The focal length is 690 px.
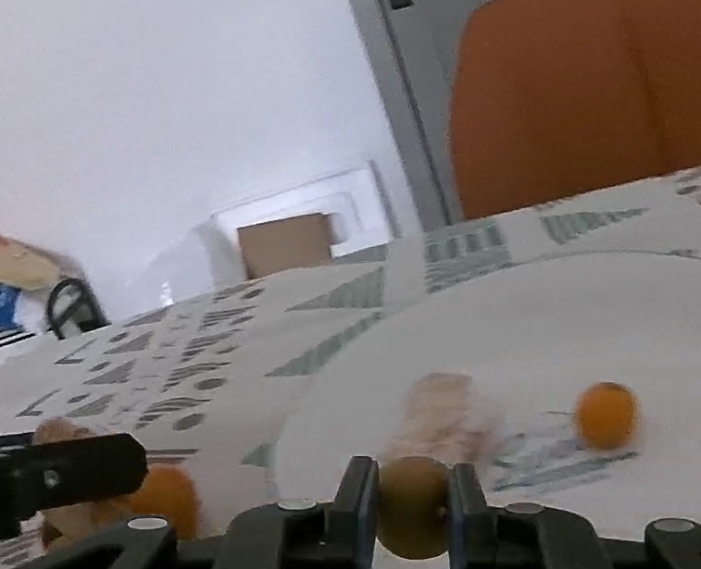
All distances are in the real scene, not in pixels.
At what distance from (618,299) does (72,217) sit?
183.7 cm

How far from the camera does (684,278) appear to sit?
27.1cm

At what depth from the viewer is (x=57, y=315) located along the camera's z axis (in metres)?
1.79

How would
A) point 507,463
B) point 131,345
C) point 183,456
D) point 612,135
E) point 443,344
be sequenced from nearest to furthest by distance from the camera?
point 507,463, point 443,344, point 183,456, point 131,345, point 612,135

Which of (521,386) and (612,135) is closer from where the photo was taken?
(521,386)

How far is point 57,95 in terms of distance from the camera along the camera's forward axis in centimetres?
173.0

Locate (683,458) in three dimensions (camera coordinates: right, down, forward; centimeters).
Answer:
(11.4, 6.0, 21.3)

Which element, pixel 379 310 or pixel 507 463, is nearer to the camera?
pixel 507 463

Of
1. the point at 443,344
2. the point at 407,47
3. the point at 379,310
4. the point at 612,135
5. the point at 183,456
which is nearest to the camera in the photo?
the point at 443,344

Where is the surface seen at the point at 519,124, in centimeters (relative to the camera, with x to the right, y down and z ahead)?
(16.7, -16.3, 67.1)

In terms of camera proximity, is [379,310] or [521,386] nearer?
[521,386]

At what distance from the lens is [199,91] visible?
5.524ft

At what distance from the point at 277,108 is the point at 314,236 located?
0.33 meters

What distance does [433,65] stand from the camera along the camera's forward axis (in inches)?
62.09

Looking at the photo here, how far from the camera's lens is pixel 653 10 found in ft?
2.20

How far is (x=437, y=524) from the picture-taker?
0.12 meters

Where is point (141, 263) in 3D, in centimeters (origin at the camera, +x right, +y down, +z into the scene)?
(-59.1, -6.3, 189.3)

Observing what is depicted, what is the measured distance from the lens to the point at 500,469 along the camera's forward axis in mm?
250

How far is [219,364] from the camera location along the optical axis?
1.404ft

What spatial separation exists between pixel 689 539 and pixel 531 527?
23mm

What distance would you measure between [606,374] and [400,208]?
1.48 m

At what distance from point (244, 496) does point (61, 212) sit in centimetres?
178.4

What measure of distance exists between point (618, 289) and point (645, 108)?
48.4 centimetres
